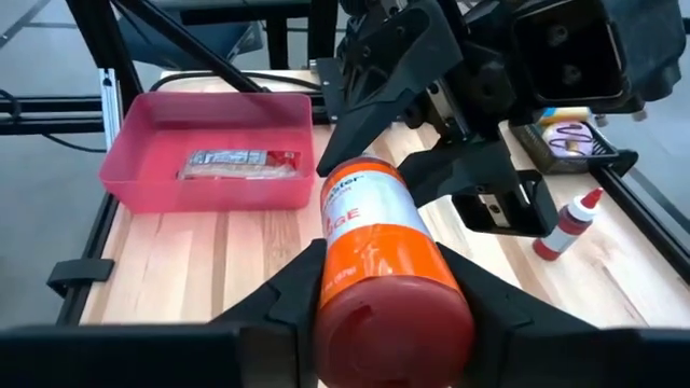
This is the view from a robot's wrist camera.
measured depth of the bottle at (376, 248) (m) = 0.077
sensor-to-surface at (231, 281) distance (m) = 0.402
estimated depth of the surface at (214, 290) (m) = 0.394
depth margin the surface at (666, 255) over the surface at (361, 176) (m) = 0.362
the surface at (40, 273)/the surface at (560, 115) farther from lens = surface at (40, 273)
